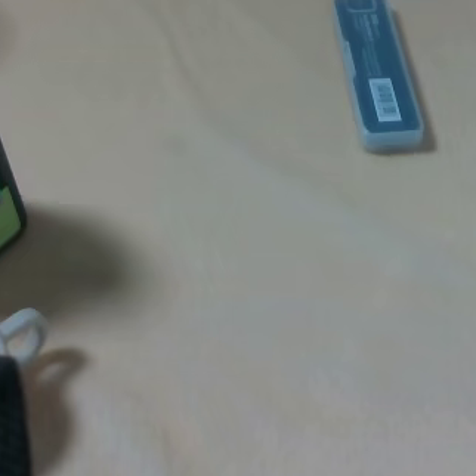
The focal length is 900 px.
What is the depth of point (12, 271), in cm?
43.7
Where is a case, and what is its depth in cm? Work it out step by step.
Pixel: (377, 70)
Edges: (351, 79), (409, 66)
Span in pixels = sqrt((409 - 351)^2 + (79 - 66)^2) = 59 px
Real span: about 3.6 cm
Distance from the camera = focal length * real span / span in pixels = 900 * 3.6 / 59 = 54.9 cm
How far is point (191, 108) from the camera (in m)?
0.514
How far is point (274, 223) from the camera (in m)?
0.464
